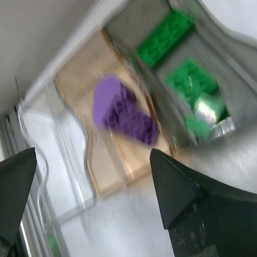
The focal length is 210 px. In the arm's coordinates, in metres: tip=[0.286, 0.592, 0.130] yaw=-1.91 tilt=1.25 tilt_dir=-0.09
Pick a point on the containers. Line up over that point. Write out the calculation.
Containers: at (101, 160)
Going straight down, the gripper lands at: (150, 166)
Gap right in the picture ≈ -0.063 m
Gap up in the picture ≈ 0.012 m
Picture right, in the arm's axes = (cos(yaw), sin(yaw)) = (cos(-1.91), sin(-1.91)) = (-0.333, -0.943)
Picture up, in the arm's axes = (-sin(yaw), cos(yaw)) = (0.943, -0.333)
Move = gap right * picture right + gap up * picture up = -0.063 * (-0.333, -0.943) + 0.012 * (0.943, -0.333) = (0.032, 0.055) m
New position = tip + move = (0.286, 0.592) + (0.032, 0.055) = (0.318, 0.647) m
Length of the move = sqrt(0.032^2 + 0.055^2) = 0.064 m
Lined up to begin with (within 0.02 m)? 0.064 >= 0.02, so no
